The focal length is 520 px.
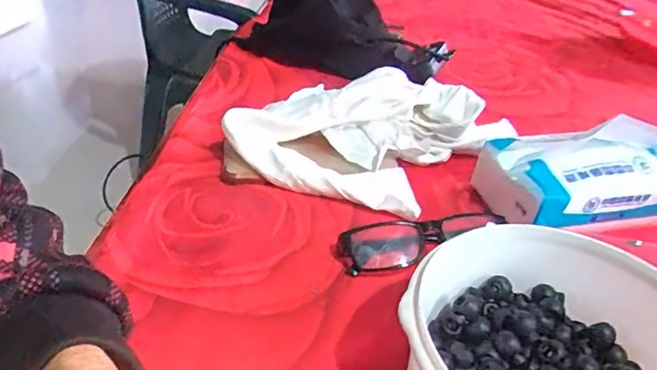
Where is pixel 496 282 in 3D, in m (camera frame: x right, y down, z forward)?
(0.109, 0.063, 0.334)

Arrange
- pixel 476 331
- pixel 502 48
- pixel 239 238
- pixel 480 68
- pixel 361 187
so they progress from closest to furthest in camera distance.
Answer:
pixel 476 331 < pixel 239 238 < pixel 361 187 < pixel 480 68 < pixel 502 48

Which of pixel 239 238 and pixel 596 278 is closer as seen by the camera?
pixel 596 278

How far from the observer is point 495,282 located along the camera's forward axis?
13.17 inches

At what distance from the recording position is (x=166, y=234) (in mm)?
387

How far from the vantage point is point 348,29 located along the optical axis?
68.7 cm

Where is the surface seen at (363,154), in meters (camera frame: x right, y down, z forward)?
(0.034, -0.029, 0.491)

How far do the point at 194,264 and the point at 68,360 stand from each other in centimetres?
19.0

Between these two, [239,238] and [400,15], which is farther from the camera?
[400,15]

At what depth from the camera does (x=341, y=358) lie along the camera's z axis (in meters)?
0.321

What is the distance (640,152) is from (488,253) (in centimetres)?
23.0

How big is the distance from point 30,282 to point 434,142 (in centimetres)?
39.0

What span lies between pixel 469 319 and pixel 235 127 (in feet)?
0.853

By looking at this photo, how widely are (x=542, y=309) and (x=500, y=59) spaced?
0.603m

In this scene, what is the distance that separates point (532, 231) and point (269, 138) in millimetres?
240

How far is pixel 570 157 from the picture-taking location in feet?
1.444

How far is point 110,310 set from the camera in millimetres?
233

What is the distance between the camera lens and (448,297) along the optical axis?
33.0 cm

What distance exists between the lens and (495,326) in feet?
1.017

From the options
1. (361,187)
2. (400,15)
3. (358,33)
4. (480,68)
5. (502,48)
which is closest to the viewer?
(361,187)

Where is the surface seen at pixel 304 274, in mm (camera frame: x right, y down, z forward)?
(-17, 65, 373)

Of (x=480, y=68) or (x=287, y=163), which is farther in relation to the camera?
(x=480, y=68)

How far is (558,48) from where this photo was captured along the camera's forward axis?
857mm
